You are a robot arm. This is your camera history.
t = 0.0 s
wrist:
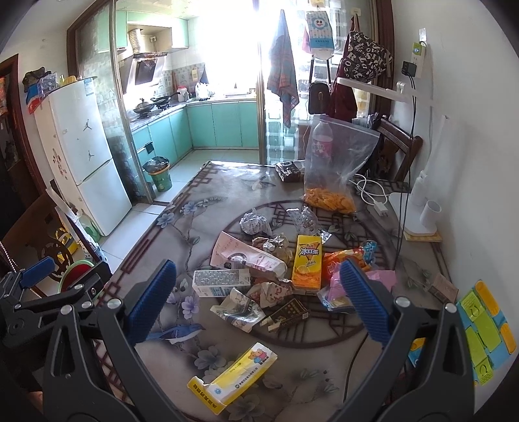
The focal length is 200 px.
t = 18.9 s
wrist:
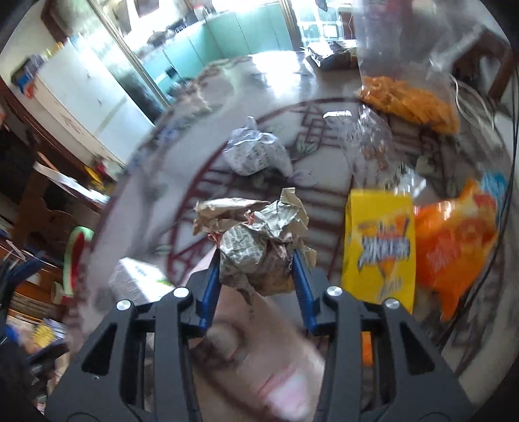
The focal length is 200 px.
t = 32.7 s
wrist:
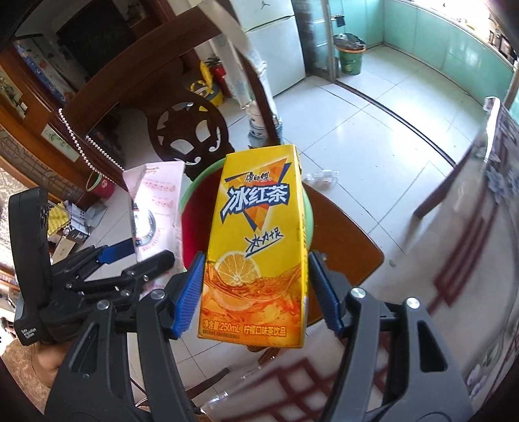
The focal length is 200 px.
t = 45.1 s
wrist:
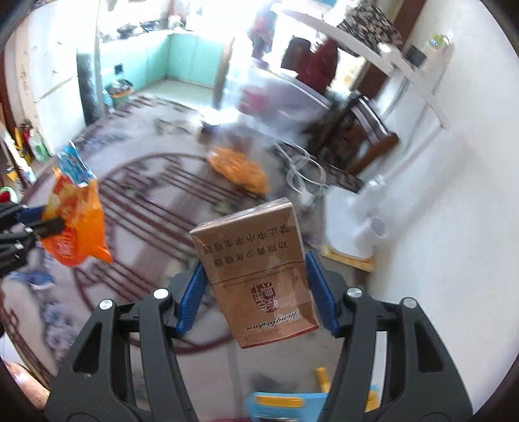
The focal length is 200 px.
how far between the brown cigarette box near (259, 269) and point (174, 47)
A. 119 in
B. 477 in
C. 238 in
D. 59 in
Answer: A.
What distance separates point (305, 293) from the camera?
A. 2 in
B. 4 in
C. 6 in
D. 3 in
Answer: B.
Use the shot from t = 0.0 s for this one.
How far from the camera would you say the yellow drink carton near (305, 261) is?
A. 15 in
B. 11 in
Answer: A.
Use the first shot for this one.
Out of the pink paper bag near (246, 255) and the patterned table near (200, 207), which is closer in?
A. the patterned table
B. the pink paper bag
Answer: B.
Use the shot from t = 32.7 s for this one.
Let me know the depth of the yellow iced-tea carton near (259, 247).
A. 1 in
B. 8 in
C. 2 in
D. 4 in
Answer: D.
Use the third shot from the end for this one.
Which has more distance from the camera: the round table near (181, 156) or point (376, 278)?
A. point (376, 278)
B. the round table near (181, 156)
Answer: B.
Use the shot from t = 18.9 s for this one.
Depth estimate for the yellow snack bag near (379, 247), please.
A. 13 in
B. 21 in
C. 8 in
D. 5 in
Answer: D.
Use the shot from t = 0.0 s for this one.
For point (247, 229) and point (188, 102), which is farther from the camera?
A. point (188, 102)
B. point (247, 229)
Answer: A.
